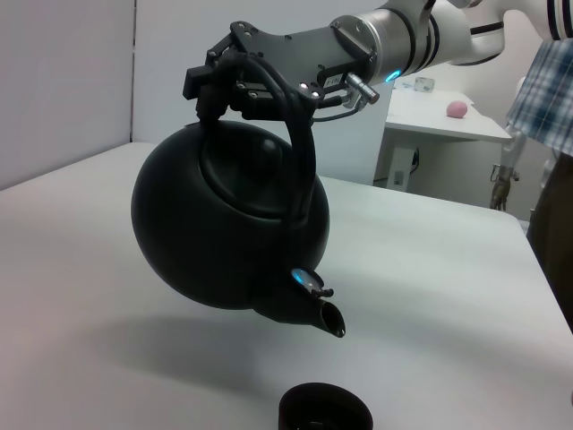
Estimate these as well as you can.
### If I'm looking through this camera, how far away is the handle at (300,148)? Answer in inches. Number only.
12.0

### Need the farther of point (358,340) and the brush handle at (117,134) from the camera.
not in frame

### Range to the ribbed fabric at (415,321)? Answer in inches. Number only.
not found

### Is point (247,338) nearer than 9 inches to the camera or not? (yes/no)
no

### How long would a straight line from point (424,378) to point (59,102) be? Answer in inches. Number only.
21.6

